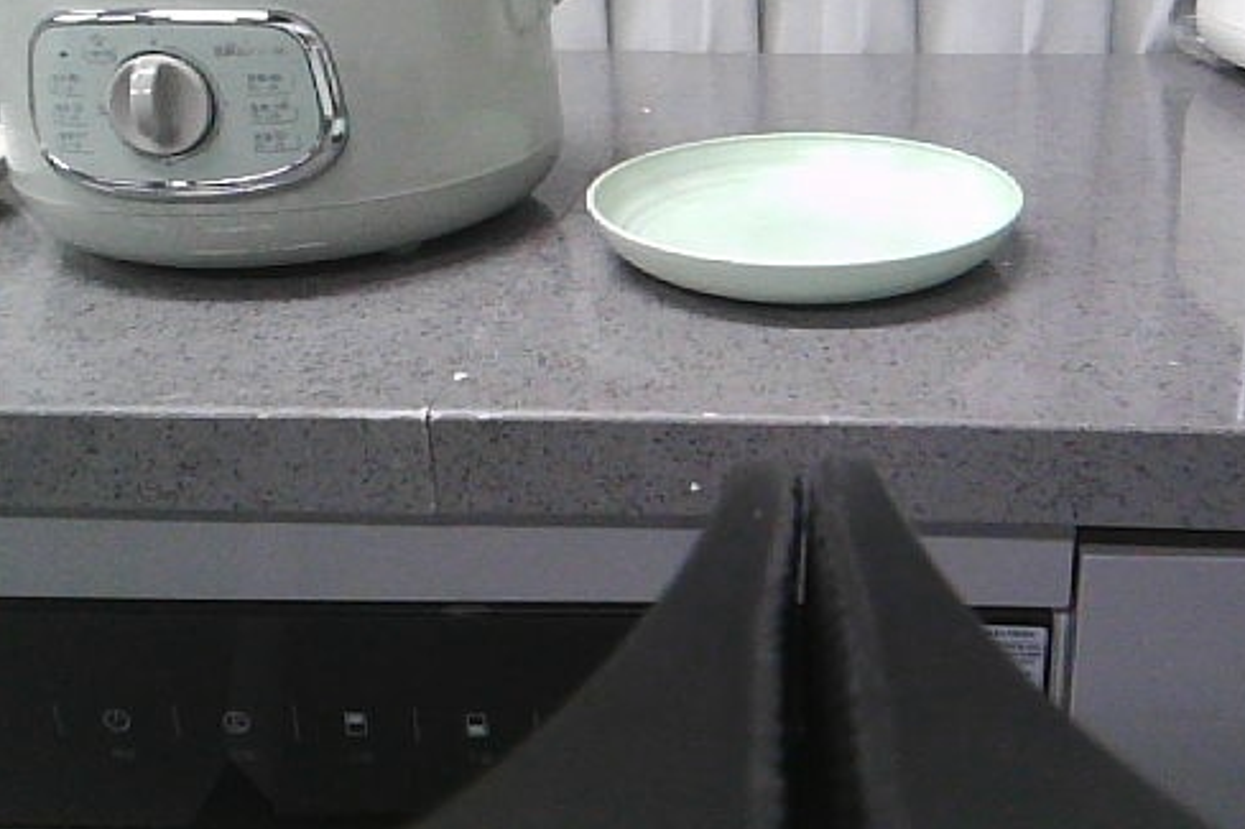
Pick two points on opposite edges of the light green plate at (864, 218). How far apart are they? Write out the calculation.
Physical size ~ 18.7 cm
Edge pixels: (595, 218), (1014, 218)
Size in the image = 1014 - 595 = 419 px
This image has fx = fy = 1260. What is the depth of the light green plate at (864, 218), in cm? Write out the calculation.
Depth = focal length * physical size / size in the image = 1260 * 18.7 / 419 = 56.2 cm
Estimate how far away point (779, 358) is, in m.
0.47
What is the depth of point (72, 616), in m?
0.48
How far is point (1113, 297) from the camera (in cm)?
53.0
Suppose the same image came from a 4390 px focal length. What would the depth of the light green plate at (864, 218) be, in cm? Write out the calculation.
Depth = focal length * physical size / size in the image = 4390 * 18.7 / 419 = 195.9 cm
